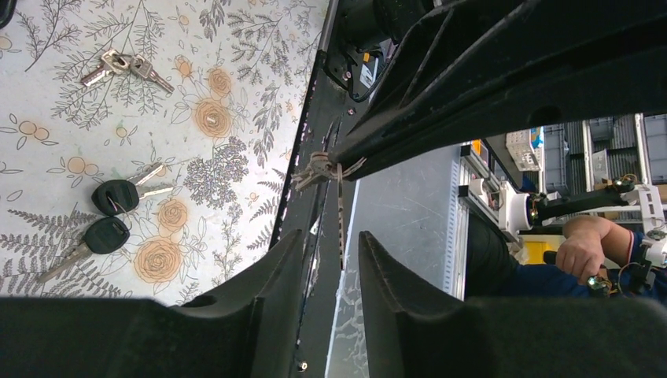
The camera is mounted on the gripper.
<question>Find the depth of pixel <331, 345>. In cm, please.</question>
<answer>44.5cm</answer>
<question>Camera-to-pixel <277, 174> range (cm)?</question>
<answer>40.4cm</answer>
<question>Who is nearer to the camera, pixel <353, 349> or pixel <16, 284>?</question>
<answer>pixel <16, 284></answer>
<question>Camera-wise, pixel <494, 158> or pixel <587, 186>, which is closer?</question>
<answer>pixel <494, 158></answer>
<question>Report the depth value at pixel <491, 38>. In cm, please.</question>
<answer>10.5cm</answer>
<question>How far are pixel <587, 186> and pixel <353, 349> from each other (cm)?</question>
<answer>377.4cm</answer>
